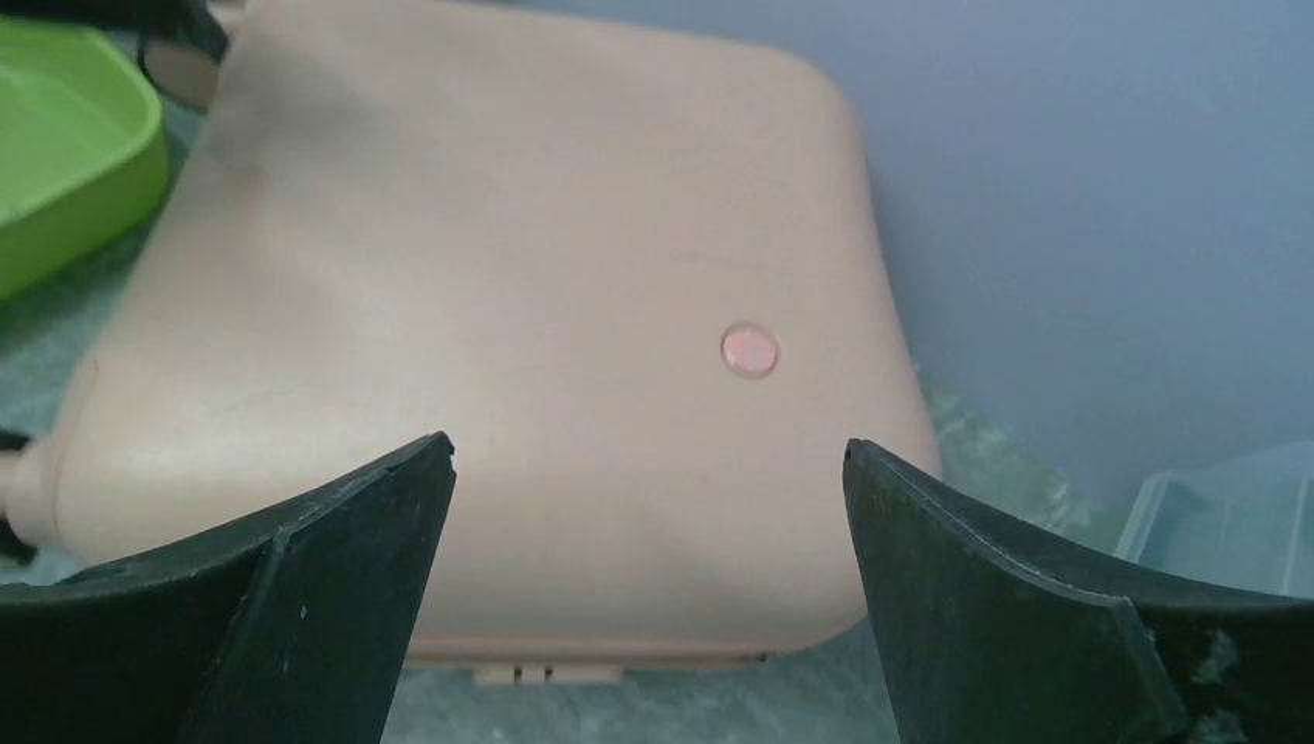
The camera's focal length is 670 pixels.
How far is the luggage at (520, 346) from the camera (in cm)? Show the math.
True size ≈ 36.1 cm
Edge pixels: (129, 283), (925, 411)
Apparent size = √((925 − 129)² + (411 − 283)²) = 806 px
Distance from the camera = focal length × true size ÷ apparent size = 670 × 36.1 ÷ 806 = 30.0 cm
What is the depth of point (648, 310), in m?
0.316
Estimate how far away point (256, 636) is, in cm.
8.0
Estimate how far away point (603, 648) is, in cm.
32.0
